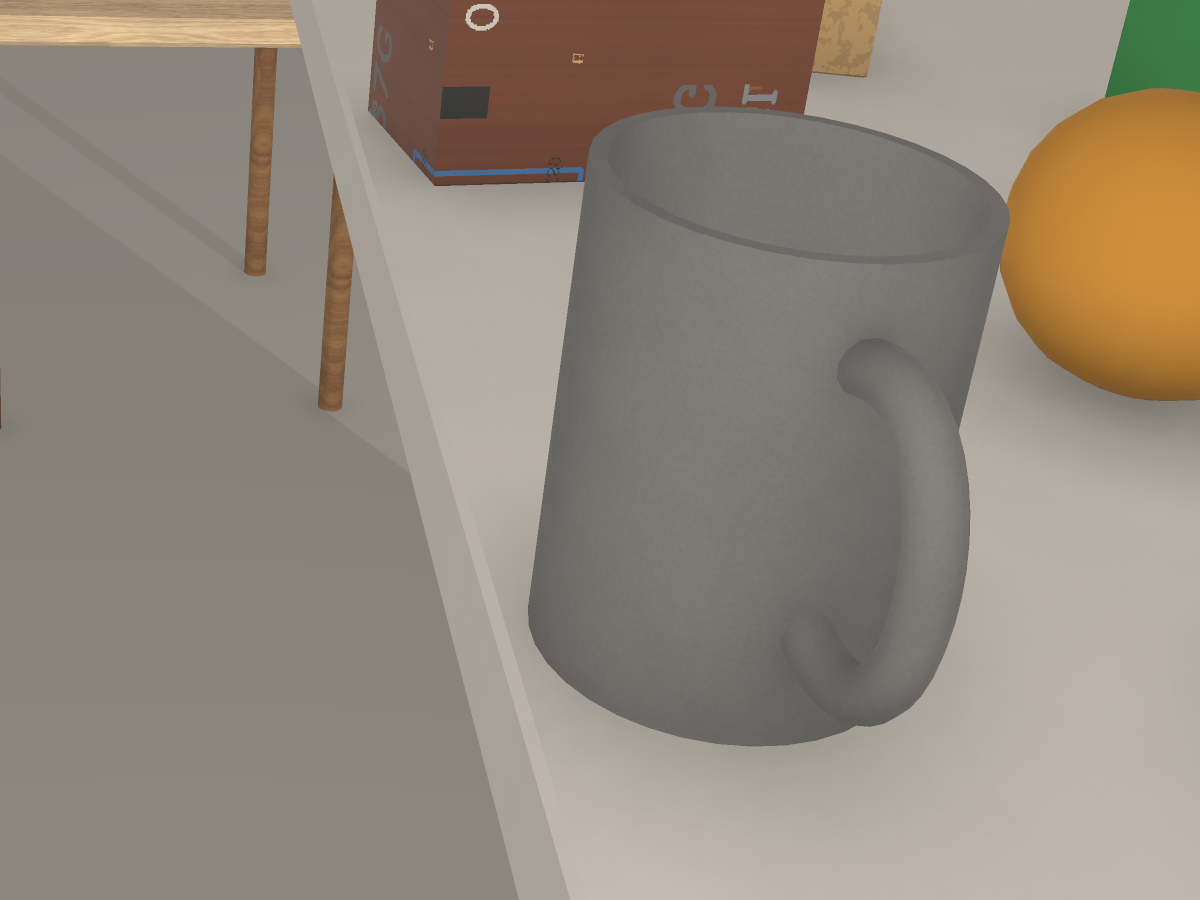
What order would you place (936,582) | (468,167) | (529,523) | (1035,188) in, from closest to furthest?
(936,582)
(529,523)
(1035,188)
(468,167)

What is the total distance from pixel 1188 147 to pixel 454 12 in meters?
0.200

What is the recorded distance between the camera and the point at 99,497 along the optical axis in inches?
78.75

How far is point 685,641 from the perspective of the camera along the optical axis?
1.074 ft

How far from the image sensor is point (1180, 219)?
440mm

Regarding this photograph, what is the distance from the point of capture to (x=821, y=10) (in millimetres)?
575

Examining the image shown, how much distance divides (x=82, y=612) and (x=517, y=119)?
1.368m

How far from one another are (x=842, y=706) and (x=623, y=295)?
0.242 ft

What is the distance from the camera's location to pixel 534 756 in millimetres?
328

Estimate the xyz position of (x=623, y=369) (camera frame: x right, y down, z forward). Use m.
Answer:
(0.004, -0.013, 0.315)

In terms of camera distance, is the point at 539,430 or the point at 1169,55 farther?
the point at 1169,55

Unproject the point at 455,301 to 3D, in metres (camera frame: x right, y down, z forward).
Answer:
(-0.036, -0.037, 0.485)

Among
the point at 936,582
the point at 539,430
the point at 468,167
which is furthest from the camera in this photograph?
the point at 468,167

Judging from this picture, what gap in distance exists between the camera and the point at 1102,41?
795 millimetres

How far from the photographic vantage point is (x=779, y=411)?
1.001 feet

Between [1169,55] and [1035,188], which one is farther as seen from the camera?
[1169,55]

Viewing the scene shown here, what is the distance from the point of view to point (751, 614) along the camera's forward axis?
1.060 ft

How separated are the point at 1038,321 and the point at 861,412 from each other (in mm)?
177

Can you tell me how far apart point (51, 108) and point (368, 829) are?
174.6cm

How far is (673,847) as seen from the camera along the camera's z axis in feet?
1.016

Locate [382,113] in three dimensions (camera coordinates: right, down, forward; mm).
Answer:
(-66, -102, 587)

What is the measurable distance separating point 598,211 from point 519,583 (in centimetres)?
8.9

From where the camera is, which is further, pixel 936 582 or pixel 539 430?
pixel 539 430
